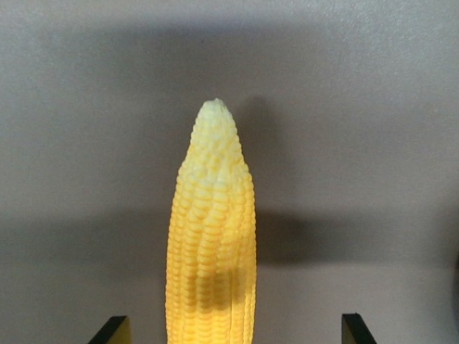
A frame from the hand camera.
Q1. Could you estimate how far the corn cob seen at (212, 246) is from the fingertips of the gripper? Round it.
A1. 4 cm

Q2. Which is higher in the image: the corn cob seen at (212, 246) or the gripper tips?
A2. the corn cob seen at (212, 246)

